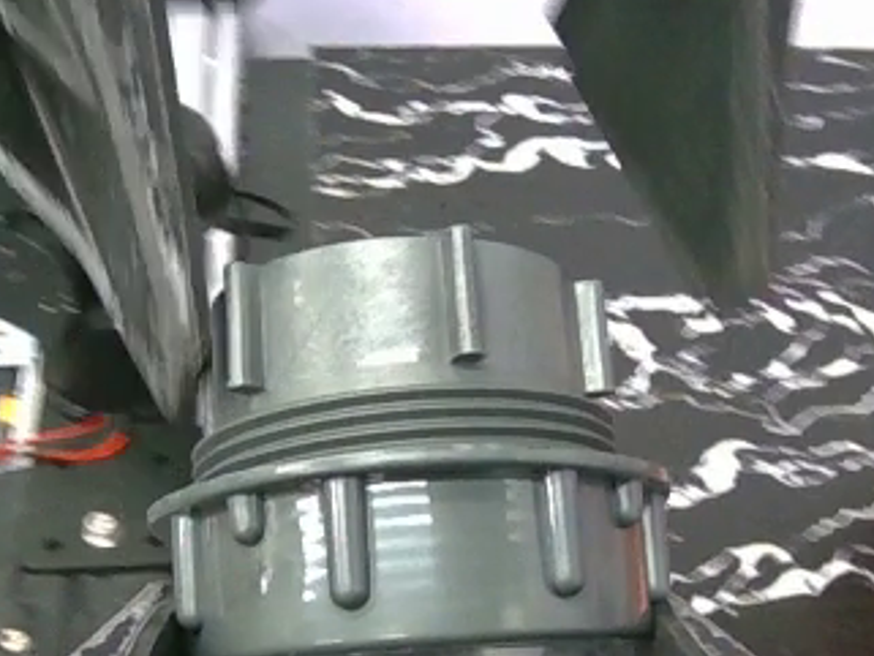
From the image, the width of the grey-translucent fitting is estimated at 5.0 cm.
